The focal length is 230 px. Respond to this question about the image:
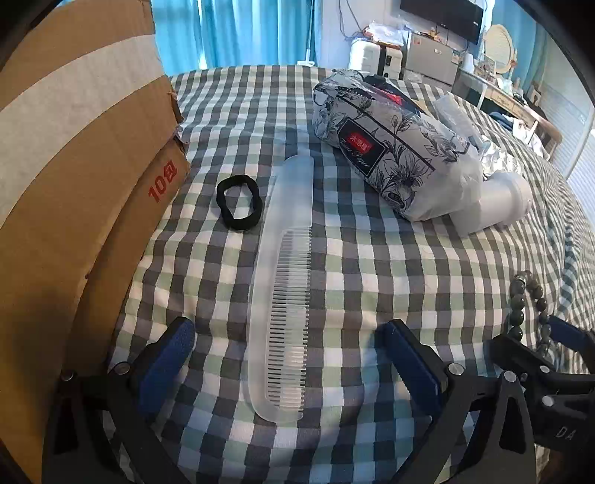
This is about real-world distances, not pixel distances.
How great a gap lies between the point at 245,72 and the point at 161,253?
244 mm

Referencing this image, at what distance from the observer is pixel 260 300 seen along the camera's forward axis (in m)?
0.10

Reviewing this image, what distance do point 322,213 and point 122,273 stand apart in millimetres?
114

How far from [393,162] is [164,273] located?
136mm

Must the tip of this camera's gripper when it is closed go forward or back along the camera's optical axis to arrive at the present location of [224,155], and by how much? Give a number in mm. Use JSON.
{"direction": "forward", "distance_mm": 21}

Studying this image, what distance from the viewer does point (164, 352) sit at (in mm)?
71

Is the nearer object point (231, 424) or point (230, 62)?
point (231, 424)

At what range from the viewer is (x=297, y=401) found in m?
0.08

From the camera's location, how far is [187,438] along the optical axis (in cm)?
6.6

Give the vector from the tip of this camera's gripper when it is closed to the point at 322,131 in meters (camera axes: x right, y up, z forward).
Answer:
(0.024, 0.120, 0.011)

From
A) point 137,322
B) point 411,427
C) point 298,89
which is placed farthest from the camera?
point 298,89

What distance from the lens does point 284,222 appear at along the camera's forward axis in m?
0.12

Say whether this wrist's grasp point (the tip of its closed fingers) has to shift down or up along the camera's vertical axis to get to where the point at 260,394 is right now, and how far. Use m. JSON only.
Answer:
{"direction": "down", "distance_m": 0.021}

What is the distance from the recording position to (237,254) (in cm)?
11.3

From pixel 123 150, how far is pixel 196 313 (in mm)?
85

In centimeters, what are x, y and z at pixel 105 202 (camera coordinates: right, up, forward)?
(-8.1, 2.3, 7.5)

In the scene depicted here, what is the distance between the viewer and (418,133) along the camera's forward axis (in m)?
0.09

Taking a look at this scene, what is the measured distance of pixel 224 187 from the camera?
13.3cm

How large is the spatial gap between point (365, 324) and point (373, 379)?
2.5 centimetres

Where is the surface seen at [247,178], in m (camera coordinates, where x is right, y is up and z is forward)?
(-0.026, 0.047, 0.135)

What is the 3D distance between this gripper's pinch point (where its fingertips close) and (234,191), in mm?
81

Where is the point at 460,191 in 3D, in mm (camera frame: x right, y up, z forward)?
(89, 33, 91)

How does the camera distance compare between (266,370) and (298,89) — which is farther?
(298,89)

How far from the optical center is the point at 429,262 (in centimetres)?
10.7

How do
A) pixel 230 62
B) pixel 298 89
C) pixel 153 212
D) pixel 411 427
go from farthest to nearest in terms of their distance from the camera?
pixel 230 62 > pixel 298 89 > pixel 153 212 > pixel 411 427

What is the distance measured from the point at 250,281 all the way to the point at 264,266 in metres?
0.01
